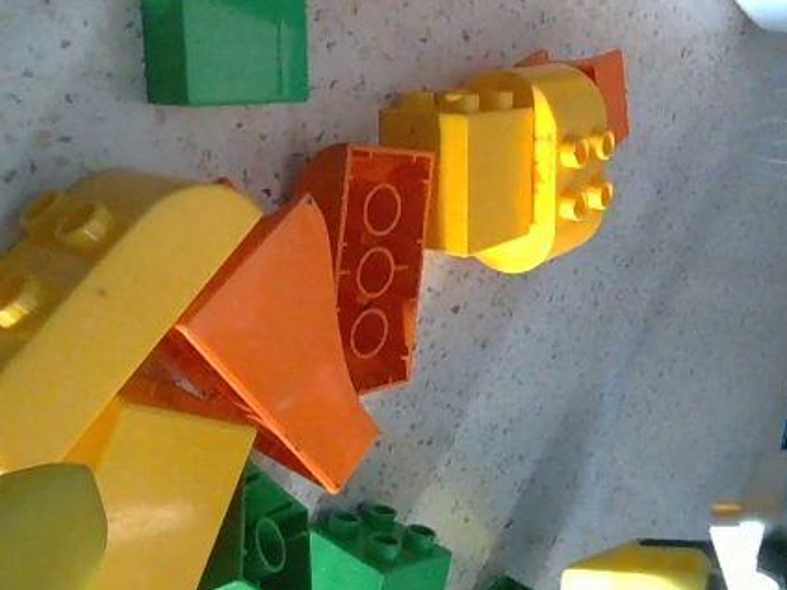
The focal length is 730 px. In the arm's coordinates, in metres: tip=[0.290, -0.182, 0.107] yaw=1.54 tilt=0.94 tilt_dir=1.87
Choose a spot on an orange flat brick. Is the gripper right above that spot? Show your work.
Orange flat brick: at (374, 269)
Going straight down, the gripper lands at: (159, 374)
Gap right in the image ≈ 0.064 m
Gap up in the image ≈ 0.007 m
Image right, in the arm's axes = (cos(yaw), sin(yaw)) = (cos(1.54), sin(1.54)) = (0.031, 1.000)
Image up, in the arm's axes = (-sin(yaw), cos(yaw)) = (-1.000, 0.031)
Move = gap right · image right + gap up · image up = 0.064 · (0.031, 1.000) + 0.007 · (-1.000, 0.031) = (-0.005, 0.064) m
Target = tip + move = (0.290, -0.182) + (-0.005, 0.064) = (0.285, -0.118) m
Distance to move = √((-0.005)² + 0.064²) = 0.064 m
Lined up (within 0.02 m)? 0.064 ≥ 0.02, so no
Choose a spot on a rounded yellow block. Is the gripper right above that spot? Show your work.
Rounded yellow block: at (77, 314)
Going straight down, the gripper lands at: (159, 374)
Gap right in the image ≈ -0.016 m
Gap up in the image ≈ 0.017 m
Image right, in the arm's axes = (cos(yaw), sin(yaw)) = (cos(1.54), sin(1.54)) = (0.031, 1.000)
Image up, in the arm's axes = (-sin(yaw), cos(yaw)) = (-1.000, 0.031)
Move = gap right · image right + gap up · image up = -0.016 · (0.031, 1.000) + 0.017 · (-1.000, 0.031) = (-0.017, -0.015) m
Target = tip + move = (0.290, -0.182) + (-0.017, -0.015) = (0.273, -0.197) m
Distance to move = √((-0.017)² + (-0.015)²) = 0.023 m
Lined up (within 0.02 m)? 0.023 ≥ 0.02, so no
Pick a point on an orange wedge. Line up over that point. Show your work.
Orange wedge: at (281, 353)
Going straight down, the gripper lands at: (159, 374)
Gap right in the image ≈ 0.024 m
Gap up in the image ≈ -0.001 m
Image right, in the arm's axes = (cos(yaw), sin(yaw)) = (cos(1.54), sin(1.54)) = (0.031, 1.000)
Image up, in the arm's axes = (-sin(yaw), cos(yaw)) = (-1.000, 0.031)
Move = gap right · image right + gap up · image up = 0.024 · (0.031, 1.000) + (-0.001) · (-1.000, 0.031) = (0.002, 0.024) m
Target = tip + move = (0.290, -0.182) + (0.002, 0.024) = (0.292, -0.158) m
Distance to move = √(0.002² + 0.024²) = 0.024 m
Lined up to begin with (within 0.02 m)? 0.024 ≥ 0.02, so no
